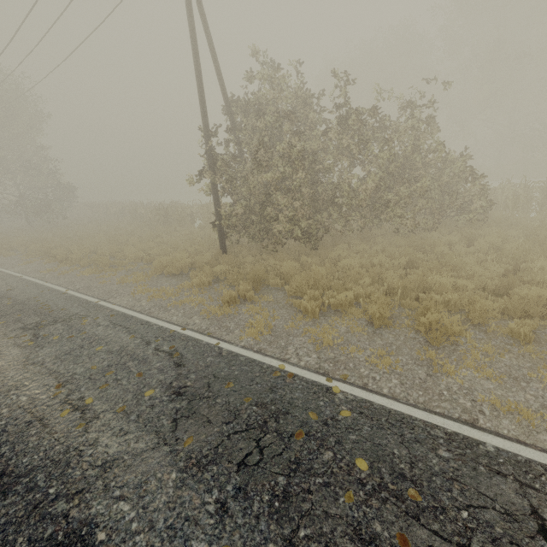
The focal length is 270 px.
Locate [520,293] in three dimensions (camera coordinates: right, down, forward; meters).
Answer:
(5.56, 0.45, 6.17)

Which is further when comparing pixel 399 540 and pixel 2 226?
pixel 2 226

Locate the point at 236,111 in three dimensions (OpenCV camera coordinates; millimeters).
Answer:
(-1654, -7203, 12164)

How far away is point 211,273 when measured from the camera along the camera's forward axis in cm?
977

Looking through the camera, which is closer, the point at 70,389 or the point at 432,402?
the point at 432,402

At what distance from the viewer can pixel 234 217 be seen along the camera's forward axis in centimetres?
1123

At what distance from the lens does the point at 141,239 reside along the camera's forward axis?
16766mm

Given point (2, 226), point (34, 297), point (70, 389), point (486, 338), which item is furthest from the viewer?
point (2, 226)

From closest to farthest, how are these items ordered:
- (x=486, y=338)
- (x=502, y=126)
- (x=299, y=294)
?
1. (x=486, y=338)
2. (x=299, y=294)
3. (x=502, y=126)

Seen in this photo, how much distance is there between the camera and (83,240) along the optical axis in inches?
704

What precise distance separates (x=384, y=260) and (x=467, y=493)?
6.80 m

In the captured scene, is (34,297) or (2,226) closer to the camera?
(34,297)

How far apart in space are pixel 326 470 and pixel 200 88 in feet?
38.1

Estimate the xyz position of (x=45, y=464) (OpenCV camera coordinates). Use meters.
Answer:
(-3.02, 2.53, 3.62)

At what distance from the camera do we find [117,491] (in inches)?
127

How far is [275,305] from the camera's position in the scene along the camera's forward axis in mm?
7617

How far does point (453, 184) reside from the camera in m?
12.0

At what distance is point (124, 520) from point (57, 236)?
24864 millimetres

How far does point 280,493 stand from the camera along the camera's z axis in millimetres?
3025

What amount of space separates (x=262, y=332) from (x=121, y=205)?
28181mm

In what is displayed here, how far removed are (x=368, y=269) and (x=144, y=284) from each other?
8.07 meters

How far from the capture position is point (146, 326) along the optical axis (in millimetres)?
6934
